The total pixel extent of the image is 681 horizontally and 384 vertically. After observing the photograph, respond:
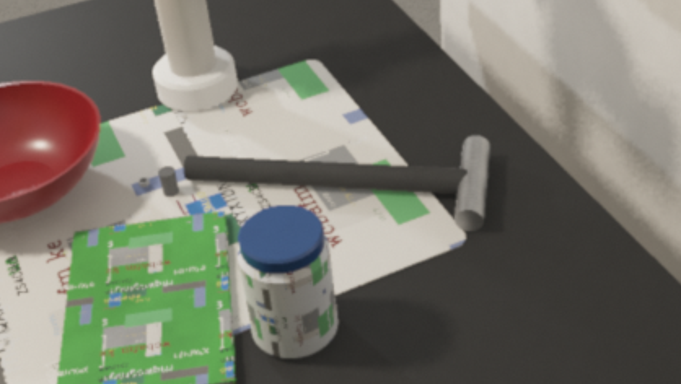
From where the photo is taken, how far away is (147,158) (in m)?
1.040

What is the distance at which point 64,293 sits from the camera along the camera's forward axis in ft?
2.955

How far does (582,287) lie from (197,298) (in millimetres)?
331

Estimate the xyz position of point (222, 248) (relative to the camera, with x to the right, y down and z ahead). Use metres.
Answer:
(-0.107, 0.051, 0.916)

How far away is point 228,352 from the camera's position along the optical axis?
2.698 feet

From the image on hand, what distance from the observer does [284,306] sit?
2.549ft

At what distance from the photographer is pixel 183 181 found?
1007 mm

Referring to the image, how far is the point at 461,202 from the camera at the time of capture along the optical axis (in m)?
0.915

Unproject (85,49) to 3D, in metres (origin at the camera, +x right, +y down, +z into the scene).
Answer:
(-0.306, -0.172, 1.214)

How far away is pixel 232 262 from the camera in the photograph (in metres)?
0.914

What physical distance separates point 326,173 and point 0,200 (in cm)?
29.6

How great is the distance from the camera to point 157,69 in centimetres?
110.3

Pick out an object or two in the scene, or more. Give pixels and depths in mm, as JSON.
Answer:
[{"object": "hammer", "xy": [362, 176], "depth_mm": 959}, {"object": "book", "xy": [147, 314], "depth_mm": 861}, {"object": "jar", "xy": [287, 280], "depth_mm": 760}]
